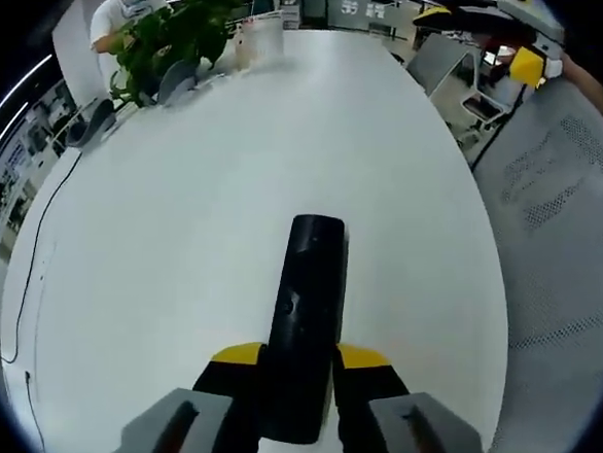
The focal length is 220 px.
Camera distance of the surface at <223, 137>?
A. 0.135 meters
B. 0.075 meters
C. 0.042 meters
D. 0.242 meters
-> D
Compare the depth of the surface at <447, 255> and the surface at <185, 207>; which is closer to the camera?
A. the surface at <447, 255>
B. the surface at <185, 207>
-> A
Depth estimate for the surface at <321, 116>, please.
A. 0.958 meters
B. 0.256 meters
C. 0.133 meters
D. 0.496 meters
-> B
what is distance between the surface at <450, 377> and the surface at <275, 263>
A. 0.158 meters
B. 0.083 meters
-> A
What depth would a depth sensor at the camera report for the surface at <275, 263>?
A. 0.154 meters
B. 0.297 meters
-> A
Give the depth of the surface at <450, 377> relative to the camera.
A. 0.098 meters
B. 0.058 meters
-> A
